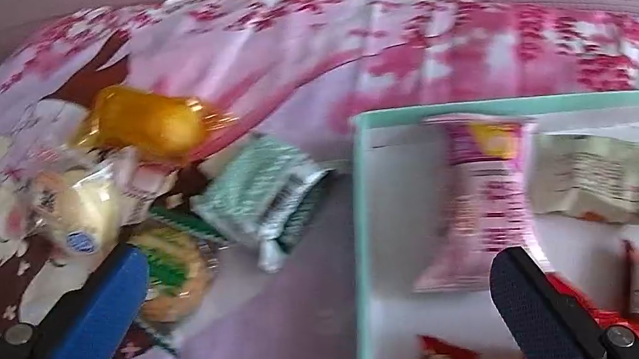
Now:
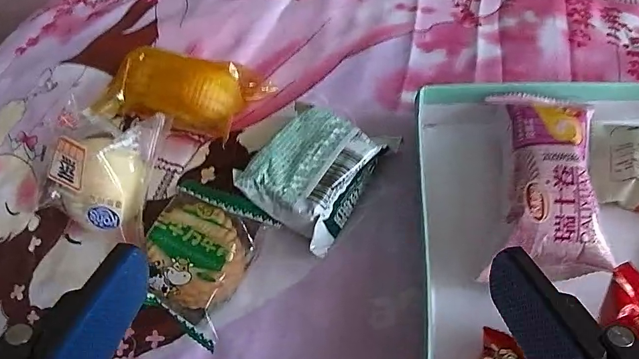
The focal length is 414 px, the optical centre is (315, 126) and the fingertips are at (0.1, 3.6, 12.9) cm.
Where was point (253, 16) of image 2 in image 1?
[215, 49]
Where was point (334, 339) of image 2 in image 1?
[286, 348]
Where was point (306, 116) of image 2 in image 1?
[257, 145]
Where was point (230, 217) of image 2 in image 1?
[193, 239]
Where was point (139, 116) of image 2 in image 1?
[112, 148]
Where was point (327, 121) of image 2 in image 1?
[276, 149]
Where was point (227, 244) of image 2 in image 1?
[188, 263]
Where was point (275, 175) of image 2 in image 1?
[229, 200]
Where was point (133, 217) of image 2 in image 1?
[109, 241]
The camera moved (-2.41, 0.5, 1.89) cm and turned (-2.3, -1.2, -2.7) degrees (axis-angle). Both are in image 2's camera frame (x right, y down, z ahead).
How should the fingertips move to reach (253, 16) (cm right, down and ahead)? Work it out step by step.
In image 1: (215, 49)
Lens distortion: small
With the camera's turn undone = (215, 49) rotated by (2.3, 1.2, 2.7) degrees = (227, 28)
Parallax in x = 227 - 253 = -26 px
Pixels from centre = 227 - 315 = -88 px
Depth = (focal length · move right - pixels from centre · move ahead) / parallax = (414 · (-2.41) - (-88) · 1.89) / (-26) = (-997.74 - (-166.32)) / (-26) = -831.42 / (-26) = 32.0 cm
Right of the camera ≈ -5.0 cm
Down from the camera ≈ -8.8 cm
From the fingertips = (right, down, depth) - fingertips = (-5.0, -8.8, 32.0) - (0.1, 3.6, 12.9) = (-5.1, -12.4, 19.1) cm
Between the fingers? no
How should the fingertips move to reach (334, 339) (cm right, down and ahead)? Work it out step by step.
In image 1: (286, 348)
Lens distortion: too large to triangulate
Depth by eye ≈ 16.9 cm
Right of the camera ≈ 0.9 cm
Down from the camera ≈ 9.6 cm
From the fingertips = (right, down, depth) - fingertips = (0.9, 9.6, 16.9) - (0.1, 3.6, 12.9) = (0.8, 6.0, 4.0) cm
Between the fingers? no
